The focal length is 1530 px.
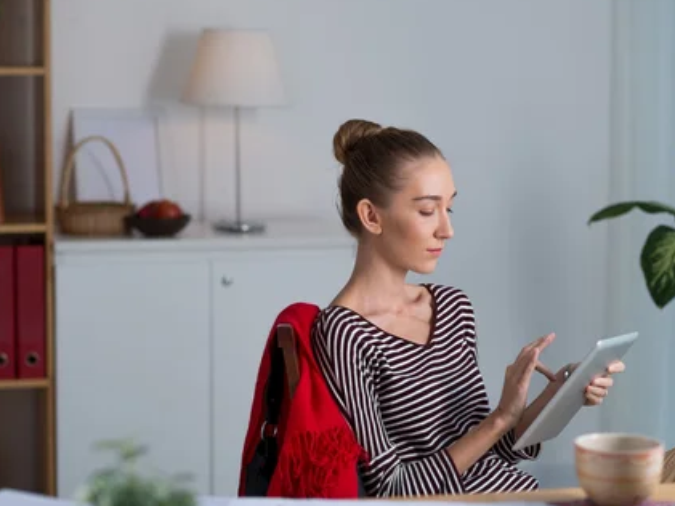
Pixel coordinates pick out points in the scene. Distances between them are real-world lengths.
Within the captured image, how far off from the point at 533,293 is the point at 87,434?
1483 millimetres

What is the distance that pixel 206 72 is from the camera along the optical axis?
161 inches

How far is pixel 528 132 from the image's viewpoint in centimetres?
464

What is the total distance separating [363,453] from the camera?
2.35 meters

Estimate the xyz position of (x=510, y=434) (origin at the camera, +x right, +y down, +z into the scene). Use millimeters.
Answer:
(281, 295, 2470)

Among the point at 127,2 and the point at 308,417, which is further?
the point at 127,2

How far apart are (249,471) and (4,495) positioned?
2.25ft

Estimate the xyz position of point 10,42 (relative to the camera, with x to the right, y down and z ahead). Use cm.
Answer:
(-90, -58, 421)

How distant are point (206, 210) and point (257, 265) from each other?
1.41 feet

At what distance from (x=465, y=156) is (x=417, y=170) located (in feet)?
6.61

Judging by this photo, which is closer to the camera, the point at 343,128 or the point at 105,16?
the point at 343,128

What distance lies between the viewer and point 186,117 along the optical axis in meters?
4.34

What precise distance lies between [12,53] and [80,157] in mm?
340

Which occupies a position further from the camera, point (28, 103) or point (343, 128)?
point (28, 103)

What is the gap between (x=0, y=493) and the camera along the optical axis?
173cm

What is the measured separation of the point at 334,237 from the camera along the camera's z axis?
4.04m

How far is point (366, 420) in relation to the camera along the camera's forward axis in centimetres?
240

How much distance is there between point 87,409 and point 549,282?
1521 millimetres

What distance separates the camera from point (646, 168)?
4629 millimetres

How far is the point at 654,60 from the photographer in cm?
458

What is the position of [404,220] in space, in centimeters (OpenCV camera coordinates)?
(11, -6, 258)
